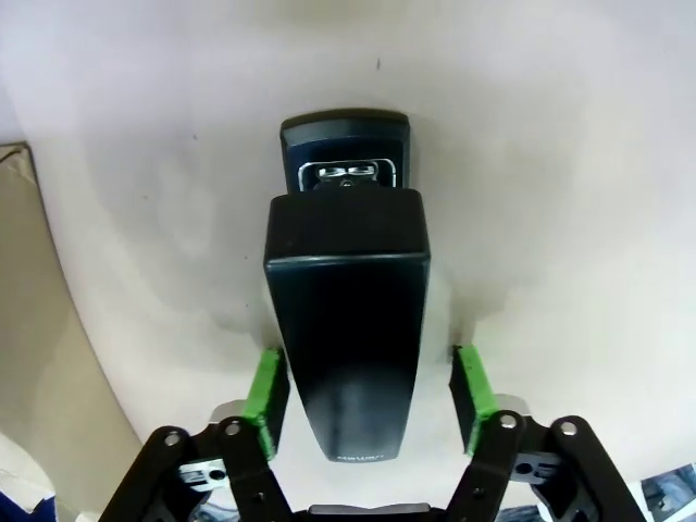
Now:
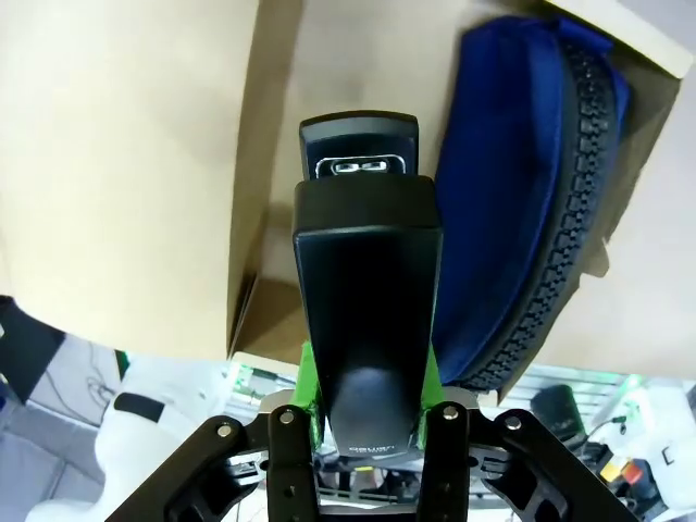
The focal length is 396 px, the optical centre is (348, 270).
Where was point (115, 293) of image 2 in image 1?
out of view
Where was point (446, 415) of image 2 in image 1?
on the gripper
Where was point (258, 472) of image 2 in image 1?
on the gripper
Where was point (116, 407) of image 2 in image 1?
out of view
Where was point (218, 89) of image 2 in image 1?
out of view
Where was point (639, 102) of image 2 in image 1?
out of view
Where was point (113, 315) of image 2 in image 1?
out of view
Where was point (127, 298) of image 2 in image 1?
out of view
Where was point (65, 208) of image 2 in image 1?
out of view
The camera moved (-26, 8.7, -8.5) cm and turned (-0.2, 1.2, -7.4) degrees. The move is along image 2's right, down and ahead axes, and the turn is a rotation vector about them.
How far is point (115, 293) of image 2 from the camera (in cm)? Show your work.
Same point in image 1: out of view, so can't triangulate
Depth ≈ 20.0 cm
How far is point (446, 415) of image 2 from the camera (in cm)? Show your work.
Same point in image 1: it moves with the camera, so can't triangulate
Depth ≈ 10.2 cm
